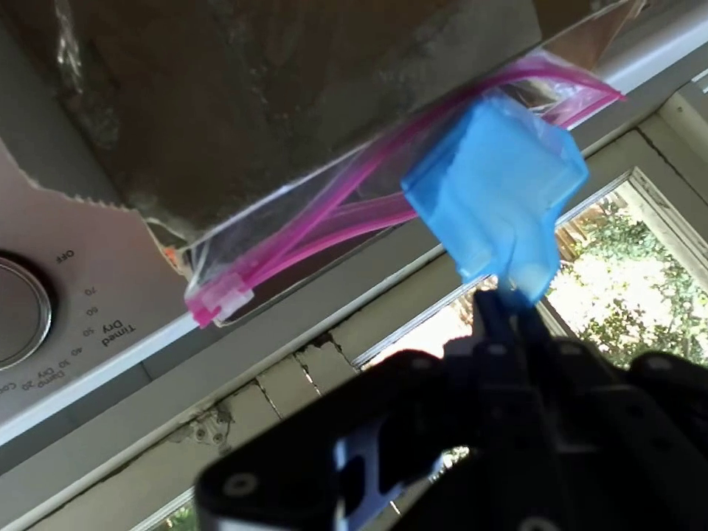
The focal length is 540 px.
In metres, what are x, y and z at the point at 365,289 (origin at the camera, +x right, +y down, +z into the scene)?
(0.014, 0.027, 0.612)

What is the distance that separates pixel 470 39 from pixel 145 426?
0.499m

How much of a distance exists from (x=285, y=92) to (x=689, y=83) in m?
0.757

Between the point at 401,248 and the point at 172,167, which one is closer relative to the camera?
the point at 172,167

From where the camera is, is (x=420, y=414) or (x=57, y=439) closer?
(x=420, y=414)

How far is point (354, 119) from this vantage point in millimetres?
187

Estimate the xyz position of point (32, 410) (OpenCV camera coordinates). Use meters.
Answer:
(-0.200, 0.091, 0.357)

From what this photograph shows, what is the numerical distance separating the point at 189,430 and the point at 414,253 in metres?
0.315

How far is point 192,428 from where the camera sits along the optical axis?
0.603 metres

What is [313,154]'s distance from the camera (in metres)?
0.184

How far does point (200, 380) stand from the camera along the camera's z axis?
572 millimetres

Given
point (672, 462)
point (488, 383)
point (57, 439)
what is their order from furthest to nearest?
point (57, 439) → point (488, 383) → point (672, 462)

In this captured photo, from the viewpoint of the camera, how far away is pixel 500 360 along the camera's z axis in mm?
120

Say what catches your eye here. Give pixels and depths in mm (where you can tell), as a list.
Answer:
- blue scoop (500, 176): 156 mm
- open bag (359, 211)

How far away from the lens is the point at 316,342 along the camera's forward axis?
2.102 feet

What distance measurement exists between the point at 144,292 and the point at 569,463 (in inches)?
12.82

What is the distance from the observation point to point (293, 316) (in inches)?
23.55

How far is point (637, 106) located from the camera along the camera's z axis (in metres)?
0.706
